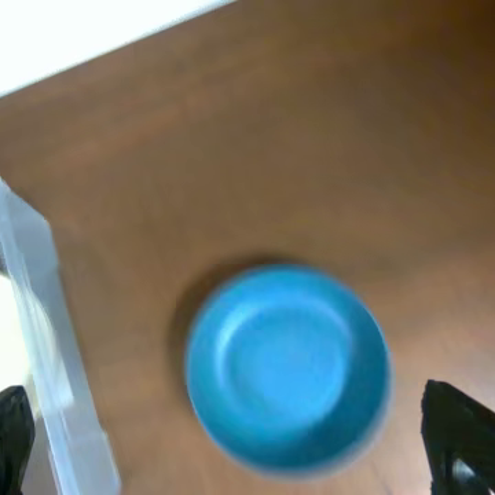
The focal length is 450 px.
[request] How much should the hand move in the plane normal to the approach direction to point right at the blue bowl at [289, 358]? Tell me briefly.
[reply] The gripper should go 78 millimeters right and 245 millimeters down.
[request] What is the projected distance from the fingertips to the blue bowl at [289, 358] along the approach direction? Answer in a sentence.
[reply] Only counting the approach direction, the blue bowl at [289, 358] is forward of the fingertip plane by 324 millimeters.
